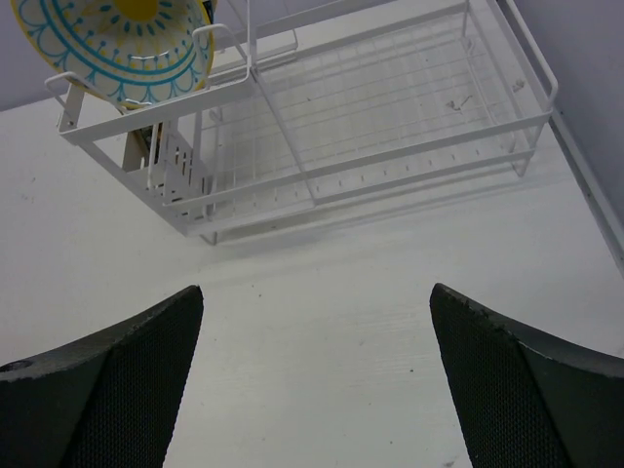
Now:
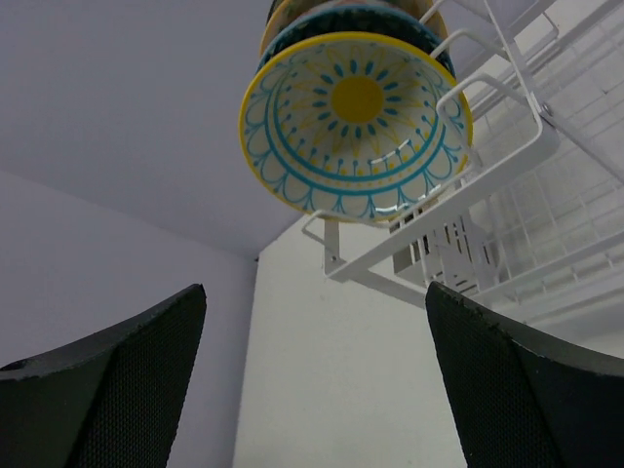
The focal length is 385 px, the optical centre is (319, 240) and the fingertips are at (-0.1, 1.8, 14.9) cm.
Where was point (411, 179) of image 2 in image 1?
[160, 84]
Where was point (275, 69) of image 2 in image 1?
out of view
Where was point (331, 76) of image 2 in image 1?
out of view
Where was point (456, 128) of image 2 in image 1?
[203, 57]
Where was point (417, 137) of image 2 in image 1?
[174, 54]
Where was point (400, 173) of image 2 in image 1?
[153, 76]
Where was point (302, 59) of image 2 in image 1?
out of view
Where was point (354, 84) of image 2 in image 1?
out of view
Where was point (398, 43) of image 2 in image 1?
out of view
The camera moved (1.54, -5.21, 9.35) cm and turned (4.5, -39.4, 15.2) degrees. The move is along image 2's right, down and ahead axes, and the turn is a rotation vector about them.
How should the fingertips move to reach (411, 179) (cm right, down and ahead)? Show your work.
In image 1: (160, 84)
Lens distortion: small
Without the rotation = (160, 84) rotated by (-4.5, 39.4, -15.2) degrees = (405, 136)
Disparity in y = 136 - 179 = -43 px
Pixels from centre = 136 - 240 = -104 px
Depth = (focal length * move down - pixels from centre * move ahead) / disparity = (385 * (-5.21) - (-104) * 9.35) / (-43) = (-2005.85 - (-972.4)) / (-43) = -1033.45 / (-43) = 24.0 cm
Right of the camera = (x - centre x) * depth / focal length = (411 - 319) * 24.0 / 385 = 5.7 cm
Down from the camera = (y - centre y) * depth / focal length = (179 - 240) * 24.0 / 385 = -3.8 cm
From the fingertips = (right, down, depth) - fingertips = (5.7, -3.8, 24.0) - (-0.1, 1.8, 14.9) = (5.8, -5.6, 9.1) cm
Between the fingers? no
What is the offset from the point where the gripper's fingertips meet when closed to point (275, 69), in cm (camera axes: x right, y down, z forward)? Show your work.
In image 1: out of view, so can't triangulate
Depth: about 18.8 cm
Right of the camera = (x - centre x) * depth / focal length = (275 - 319) * 18.8 / 385 = -2.1 cm
Down from the camera = (y - centre y) * depth / focal length = (69 - 240) * 18.8 / 385 = -8.4 cm
From the fingertips = (right, down, depth) - fingertips = (-2.1, -8.4, 18.8) - (-0.1, 1.8, 14.9) = (-2.0, -10.2, 3.9) cm
Between the fingers? no
